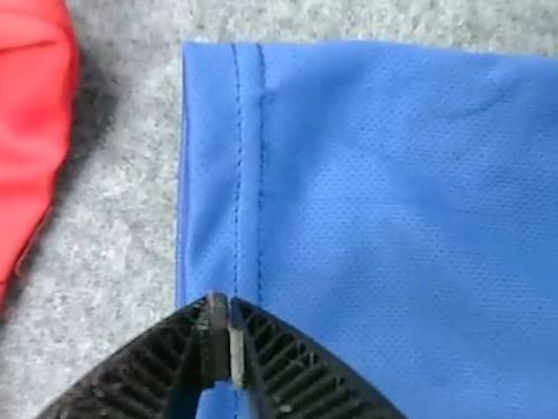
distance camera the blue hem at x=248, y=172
142 millimeters
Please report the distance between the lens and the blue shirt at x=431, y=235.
148 millimeters
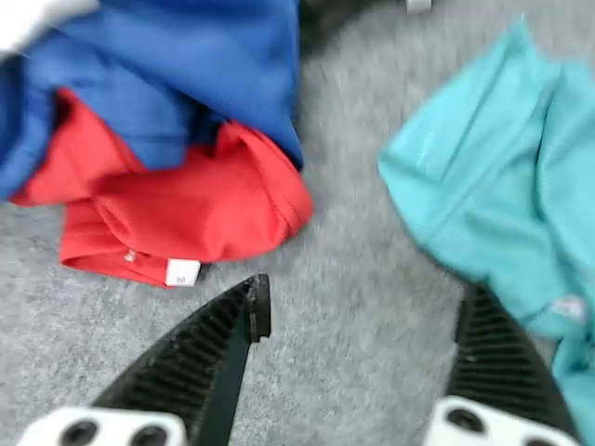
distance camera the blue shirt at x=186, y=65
161 millimeters
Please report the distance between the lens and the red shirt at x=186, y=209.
216 millimeters
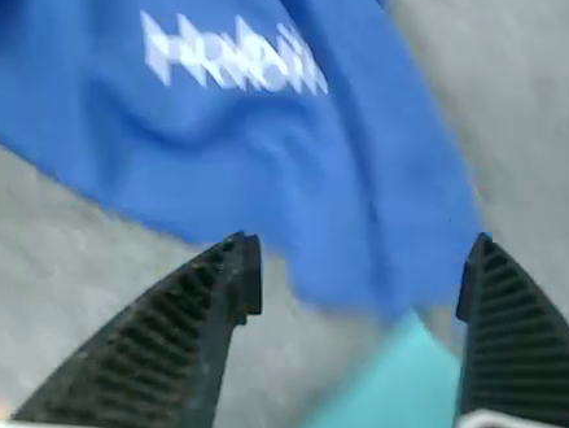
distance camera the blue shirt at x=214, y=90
251 millimeters
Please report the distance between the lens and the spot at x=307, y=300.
277 millimeters
